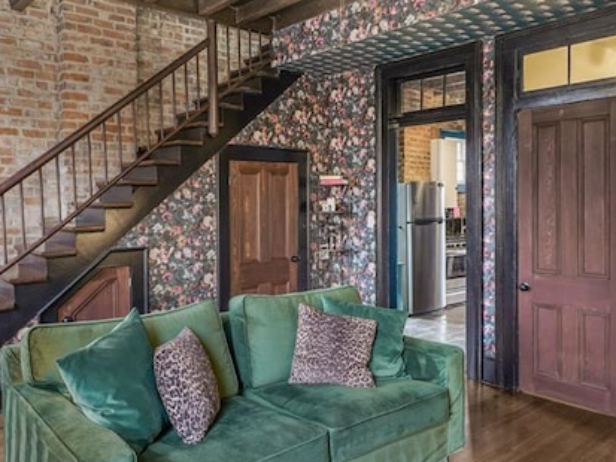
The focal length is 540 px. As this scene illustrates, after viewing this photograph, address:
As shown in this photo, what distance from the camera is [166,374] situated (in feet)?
7.86

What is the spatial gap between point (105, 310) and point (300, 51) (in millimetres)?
2894

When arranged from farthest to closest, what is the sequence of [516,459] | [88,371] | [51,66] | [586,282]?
1. [51,66]
2. [586,282]
3. [516,459]
4. [88,371]

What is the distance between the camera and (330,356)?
3.03m

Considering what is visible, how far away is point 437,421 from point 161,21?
432 centimetres

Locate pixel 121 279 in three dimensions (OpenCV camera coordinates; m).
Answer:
(-1.58, 0.41, 4.53)

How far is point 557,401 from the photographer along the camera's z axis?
13.6 feet

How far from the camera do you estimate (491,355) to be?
455 centimetres

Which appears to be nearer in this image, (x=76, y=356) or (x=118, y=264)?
(x=76, y=356)

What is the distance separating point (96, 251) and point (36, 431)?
227 centimetres

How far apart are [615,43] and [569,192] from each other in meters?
1.05

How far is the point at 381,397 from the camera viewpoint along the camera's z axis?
112 inches

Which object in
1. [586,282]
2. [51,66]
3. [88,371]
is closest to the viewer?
[88,371]

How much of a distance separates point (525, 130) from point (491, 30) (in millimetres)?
813

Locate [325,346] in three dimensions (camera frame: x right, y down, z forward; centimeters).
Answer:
(10, 64, 305)

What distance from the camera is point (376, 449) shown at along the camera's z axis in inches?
107

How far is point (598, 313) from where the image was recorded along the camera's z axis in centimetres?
393

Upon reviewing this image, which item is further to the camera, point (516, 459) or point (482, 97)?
point (482, 97)

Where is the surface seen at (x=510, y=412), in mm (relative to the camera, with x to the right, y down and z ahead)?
(1430, 1281, 3962)

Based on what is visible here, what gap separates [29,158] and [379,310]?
333 cm

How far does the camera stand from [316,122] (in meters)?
5.89

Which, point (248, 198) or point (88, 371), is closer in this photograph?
point (88, 371)

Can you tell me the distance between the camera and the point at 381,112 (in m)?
5.41
